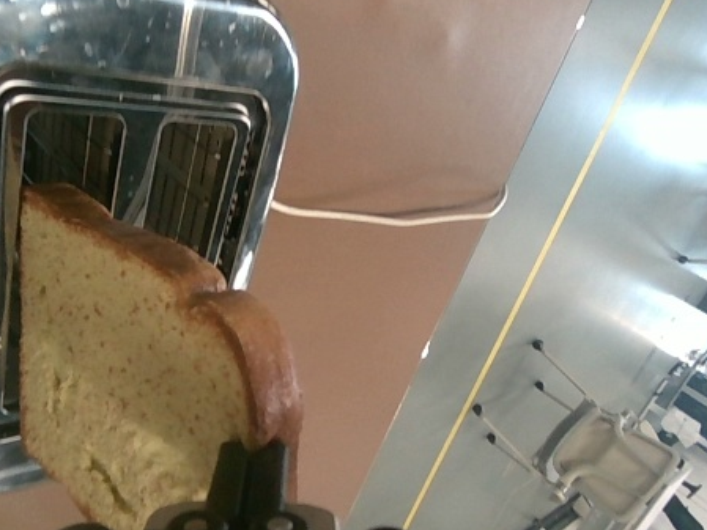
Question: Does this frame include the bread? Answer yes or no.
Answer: yes

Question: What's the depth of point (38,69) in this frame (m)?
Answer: 0.197 meters

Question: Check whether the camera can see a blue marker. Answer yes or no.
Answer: no

